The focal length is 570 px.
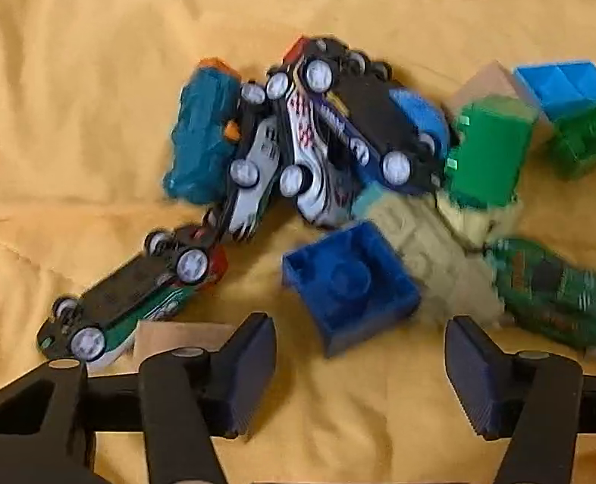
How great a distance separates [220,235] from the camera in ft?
0.60

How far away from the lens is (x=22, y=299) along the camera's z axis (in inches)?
7.02

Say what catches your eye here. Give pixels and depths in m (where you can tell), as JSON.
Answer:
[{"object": "upside-down black car", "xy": [132, 307], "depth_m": 0.164}, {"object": "pale ribbed block", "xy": [439, 261], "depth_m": 0.178}, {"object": "shiny green toy car", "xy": [568, 295], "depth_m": 0.172}, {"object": "dark blue square brick", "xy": [352, 288], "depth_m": 0.169}, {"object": "plain wooden cube", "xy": [176, 336]}]

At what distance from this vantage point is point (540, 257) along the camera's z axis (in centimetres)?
18.0

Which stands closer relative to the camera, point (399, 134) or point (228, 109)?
point (399, 134)

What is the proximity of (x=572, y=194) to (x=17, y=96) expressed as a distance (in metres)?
0.24

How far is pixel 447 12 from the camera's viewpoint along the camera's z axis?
27.4 cm

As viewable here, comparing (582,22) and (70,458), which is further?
(582,22)

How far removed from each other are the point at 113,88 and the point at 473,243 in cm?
16.2

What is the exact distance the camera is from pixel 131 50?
243 millimetres

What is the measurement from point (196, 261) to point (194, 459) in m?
0.11

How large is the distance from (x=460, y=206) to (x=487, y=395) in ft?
0.32

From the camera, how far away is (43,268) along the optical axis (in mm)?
185

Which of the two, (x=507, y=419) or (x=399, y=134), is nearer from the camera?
(x=507, y=419)

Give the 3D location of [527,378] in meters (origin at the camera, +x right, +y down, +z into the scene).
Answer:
(0.043, 0.027, 0.099)

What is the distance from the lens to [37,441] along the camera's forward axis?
71mm

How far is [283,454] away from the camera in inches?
6.32

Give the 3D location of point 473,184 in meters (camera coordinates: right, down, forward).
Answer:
(0.057, -0.018, 0.177)
